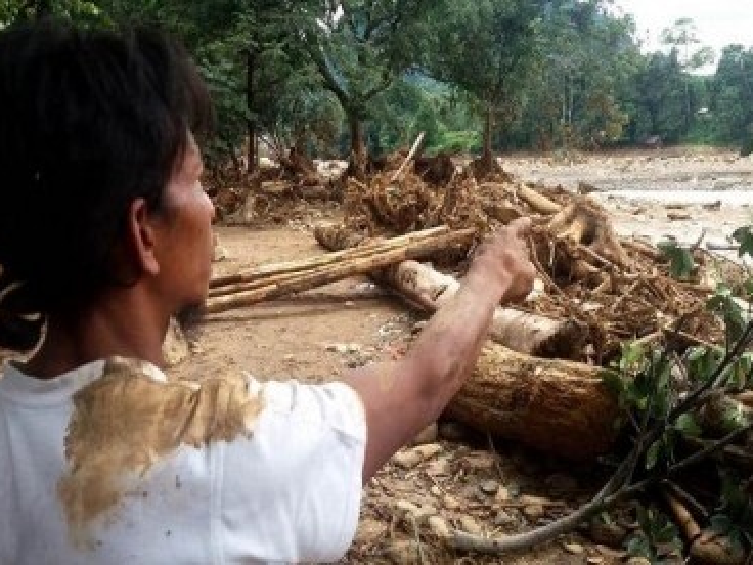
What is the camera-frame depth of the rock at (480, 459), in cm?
341.2
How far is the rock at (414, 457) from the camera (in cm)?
345.2
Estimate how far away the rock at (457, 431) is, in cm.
364.5
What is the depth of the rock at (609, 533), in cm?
286.7
